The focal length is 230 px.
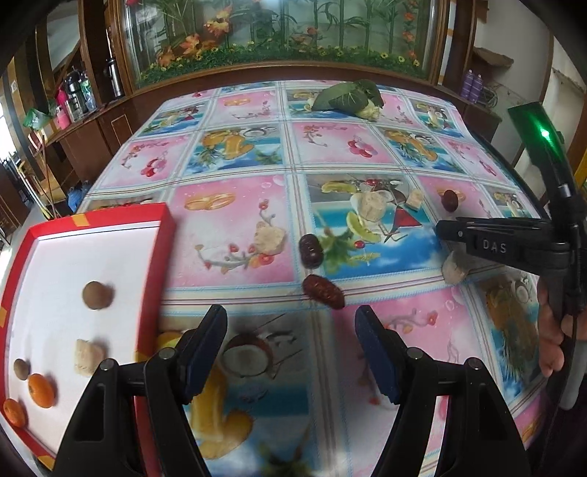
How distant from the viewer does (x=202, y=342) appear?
0.081m

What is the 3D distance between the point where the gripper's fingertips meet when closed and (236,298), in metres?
0.048

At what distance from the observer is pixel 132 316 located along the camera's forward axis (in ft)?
0.452

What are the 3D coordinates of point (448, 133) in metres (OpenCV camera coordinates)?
(0.348, -0.255, 0.364)

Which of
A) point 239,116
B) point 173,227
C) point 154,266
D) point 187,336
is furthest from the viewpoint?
point 239,116

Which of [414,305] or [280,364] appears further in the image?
[414,305]

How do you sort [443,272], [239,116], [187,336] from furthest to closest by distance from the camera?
[239,116]
[443,272]
[187,336]

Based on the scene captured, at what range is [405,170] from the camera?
253 mm

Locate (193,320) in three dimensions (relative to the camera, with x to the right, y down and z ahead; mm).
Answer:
(-70, 52, 146)

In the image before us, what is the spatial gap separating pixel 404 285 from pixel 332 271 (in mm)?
61

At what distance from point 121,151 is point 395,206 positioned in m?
0.428

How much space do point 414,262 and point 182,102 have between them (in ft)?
1.804

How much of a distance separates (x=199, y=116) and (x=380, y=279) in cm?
42.2

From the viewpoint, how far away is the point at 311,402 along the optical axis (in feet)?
0.379

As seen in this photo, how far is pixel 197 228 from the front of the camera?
0.643 ft

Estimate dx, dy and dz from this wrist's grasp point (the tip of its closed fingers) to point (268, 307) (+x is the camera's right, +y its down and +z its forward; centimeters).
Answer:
(-1.5, 0.6, 2.4)

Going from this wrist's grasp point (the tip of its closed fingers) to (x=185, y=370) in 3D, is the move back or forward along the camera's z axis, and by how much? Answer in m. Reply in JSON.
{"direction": "back", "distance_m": 0.065}

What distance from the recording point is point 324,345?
0.138 meters

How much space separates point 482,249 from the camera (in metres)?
0.106

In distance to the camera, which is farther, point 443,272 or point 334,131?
point 334,131

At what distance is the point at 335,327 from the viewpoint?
5.72 inches

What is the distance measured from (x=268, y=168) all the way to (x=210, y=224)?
3.78 inches

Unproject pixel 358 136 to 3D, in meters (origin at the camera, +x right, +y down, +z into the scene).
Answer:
(0.102, -0.169, 0.302)

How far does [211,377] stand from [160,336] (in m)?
0.050

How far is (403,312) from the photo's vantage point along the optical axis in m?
0.150

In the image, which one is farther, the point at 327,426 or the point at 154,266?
the point at 154,266

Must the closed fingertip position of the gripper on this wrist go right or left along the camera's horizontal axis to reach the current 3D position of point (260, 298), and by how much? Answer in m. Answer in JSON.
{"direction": "left", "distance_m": 0.021}
